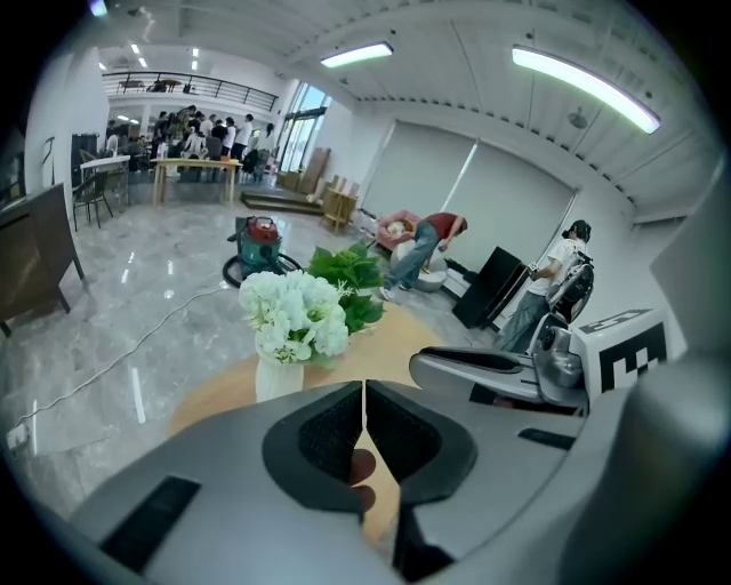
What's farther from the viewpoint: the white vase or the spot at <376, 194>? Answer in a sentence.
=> The spot at <376, 194> sits farther back.
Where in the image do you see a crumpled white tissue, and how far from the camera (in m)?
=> I don't see a crumpled white tissue.
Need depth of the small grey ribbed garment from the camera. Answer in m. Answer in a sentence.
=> I'd need a view that shows the small grey ribbed garment, and this one doesn't.
